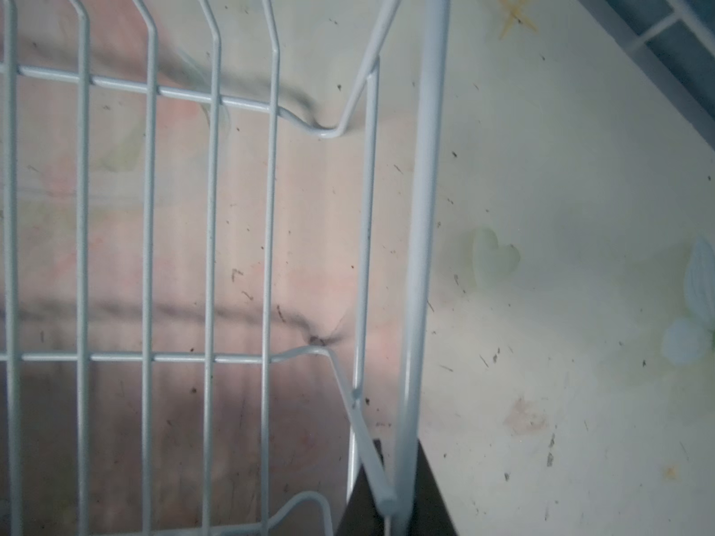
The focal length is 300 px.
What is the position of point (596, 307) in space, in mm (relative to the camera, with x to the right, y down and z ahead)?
(161, 24, 185)

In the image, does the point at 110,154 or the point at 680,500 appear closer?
the point at 110,154

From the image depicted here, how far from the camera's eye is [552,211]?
181mm

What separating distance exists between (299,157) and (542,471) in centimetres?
24.1

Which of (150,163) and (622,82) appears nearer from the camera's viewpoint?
(150,163)

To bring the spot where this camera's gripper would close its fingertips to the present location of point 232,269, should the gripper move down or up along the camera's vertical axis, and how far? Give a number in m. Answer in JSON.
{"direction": "up", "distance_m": 0.053}

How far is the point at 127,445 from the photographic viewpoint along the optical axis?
6.61 inches

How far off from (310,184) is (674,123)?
242mm

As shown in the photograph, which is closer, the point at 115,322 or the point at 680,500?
the point at 115,322

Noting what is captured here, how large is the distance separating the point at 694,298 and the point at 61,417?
0.393 metres

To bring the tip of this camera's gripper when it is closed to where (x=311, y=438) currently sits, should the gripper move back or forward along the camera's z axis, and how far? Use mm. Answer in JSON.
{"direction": "forward", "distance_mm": 83}

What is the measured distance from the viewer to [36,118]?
0.159 m

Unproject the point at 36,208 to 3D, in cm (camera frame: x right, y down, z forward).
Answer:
(-14.9, -2.6, 16.0)

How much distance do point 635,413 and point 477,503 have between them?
0.129m

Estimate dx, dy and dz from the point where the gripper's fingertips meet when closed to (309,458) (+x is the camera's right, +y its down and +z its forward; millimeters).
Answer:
(-36, 50, 84)

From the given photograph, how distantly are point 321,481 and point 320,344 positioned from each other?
77mm

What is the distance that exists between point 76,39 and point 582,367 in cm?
32.2

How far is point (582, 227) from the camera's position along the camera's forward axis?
18.2 cm

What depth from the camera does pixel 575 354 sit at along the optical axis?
185 millimetres

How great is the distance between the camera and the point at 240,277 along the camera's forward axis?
168 millimetres

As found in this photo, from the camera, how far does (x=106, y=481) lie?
0.168 metres

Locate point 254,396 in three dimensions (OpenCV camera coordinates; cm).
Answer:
(-5.6, 6.7, 17.1)

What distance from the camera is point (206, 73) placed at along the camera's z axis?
163 millimetres

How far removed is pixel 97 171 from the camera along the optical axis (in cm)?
16.1

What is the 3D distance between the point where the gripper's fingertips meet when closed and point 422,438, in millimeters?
104
